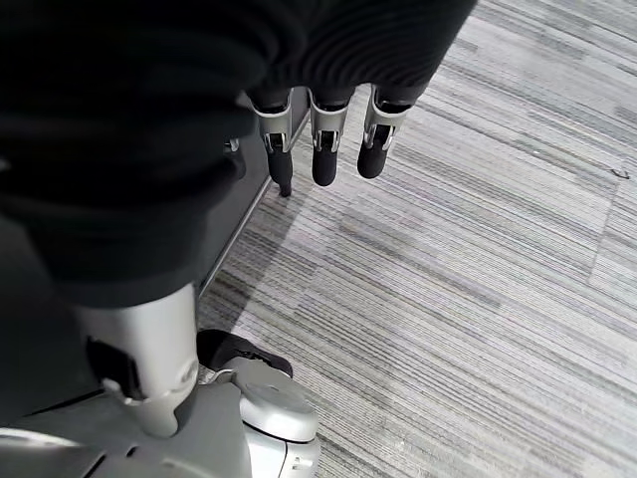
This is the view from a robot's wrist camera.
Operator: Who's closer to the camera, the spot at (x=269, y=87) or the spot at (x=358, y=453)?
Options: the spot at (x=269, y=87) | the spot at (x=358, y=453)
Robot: the spot at (x=269, y=87)
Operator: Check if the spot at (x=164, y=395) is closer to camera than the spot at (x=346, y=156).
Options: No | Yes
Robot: Yes
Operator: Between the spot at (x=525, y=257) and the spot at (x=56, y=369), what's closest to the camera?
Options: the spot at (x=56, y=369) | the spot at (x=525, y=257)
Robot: the spot at (x=56, y=369)
